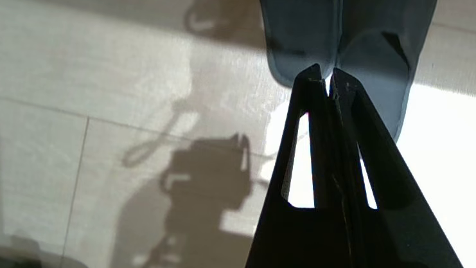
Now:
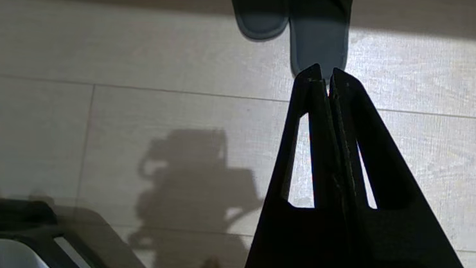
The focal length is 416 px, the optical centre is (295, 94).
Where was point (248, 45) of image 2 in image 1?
[278, 91]
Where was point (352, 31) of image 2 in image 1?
[414, 87]
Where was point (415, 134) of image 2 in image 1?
[472, 228]
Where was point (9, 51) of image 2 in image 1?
out of view
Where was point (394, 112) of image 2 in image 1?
[451, 199]
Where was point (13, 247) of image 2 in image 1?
out of view
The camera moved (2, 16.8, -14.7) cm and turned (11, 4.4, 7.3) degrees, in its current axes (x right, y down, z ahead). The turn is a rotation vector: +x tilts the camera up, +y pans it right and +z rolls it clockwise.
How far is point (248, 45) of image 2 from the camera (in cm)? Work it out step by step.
Match in image 1: (278, 91)
Lens distortion: small
Without the rotation = (278, 91) rotated by (-11, -4.4, -7.3) degrees = (250, 176)
Disparity in y = 176 - 45 = 131 px
Pixels from centre = 176 - 94 = 82 px
Depth = (focal length · move down - pixels from centre · move ahead) / disparity = (416 · 16.8 - 82 · (-14.7)) / 131 = (6988.8 - (-1205.4)) / 131 = 8194.2 / 131 = 62.6 cm
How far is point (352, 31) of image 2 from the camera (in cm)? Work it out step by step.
Match in image 1: (414, 87)
Lens distortion: small
Without the rotation = (414, 87) rotated by (-11, -4.4, -7.3) degrees = (385, 154)
Disparity in y = 154 - 31 = 123 px
Pixels from centre = 154 - 94 = 60 px
Depth = (focal length · move down - pixels from centre · move ahead) / disparity = (416 · 16.8 - 60 · (-14.7)) / 123 = (6988.8 - (-882)) / 123 = 7870.8 / 123 = 64.0 cm
